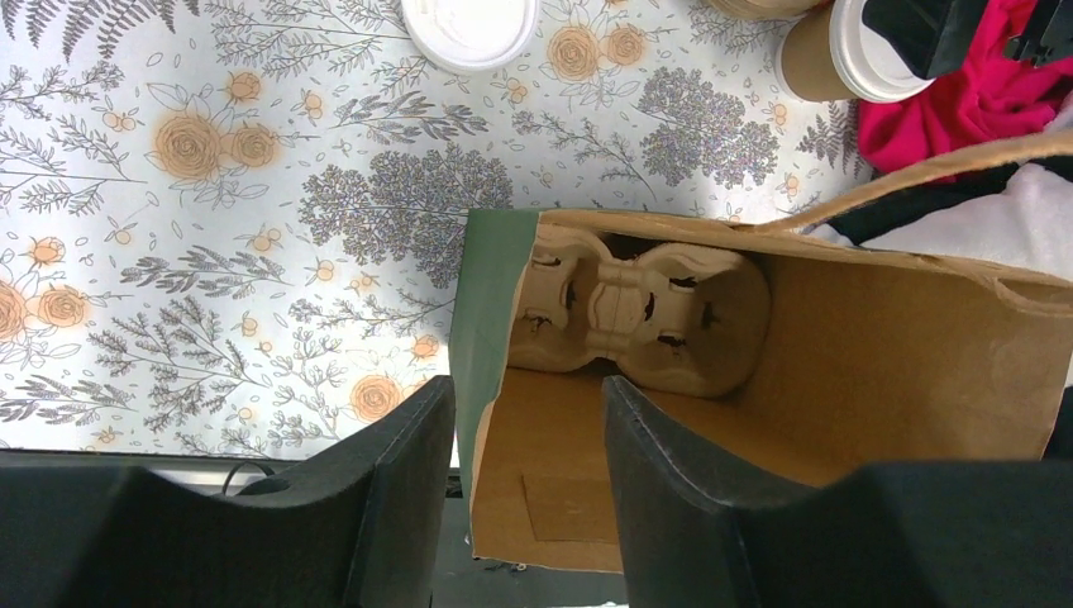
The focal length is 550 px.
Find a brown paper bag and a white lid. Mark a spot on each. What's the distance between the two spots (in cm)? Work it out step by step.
Brown paper bag: pixel (917, 342), depth ≈ 26.3 cm
White lid: pixel (471, 34), depth ≈ 36.8 cm
Gap across the image ≈ 30.7 cm
Depth gap = 36.8 - 26.3 = 10.5 cm
Total distance = √(gap across the image² + depth gap²) = √(30.7² + 10.5²) = 32.4 cm
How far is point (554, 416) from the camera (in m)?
0.32
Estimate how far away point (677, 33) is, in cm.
41.9
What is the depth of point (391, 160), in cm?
39.6
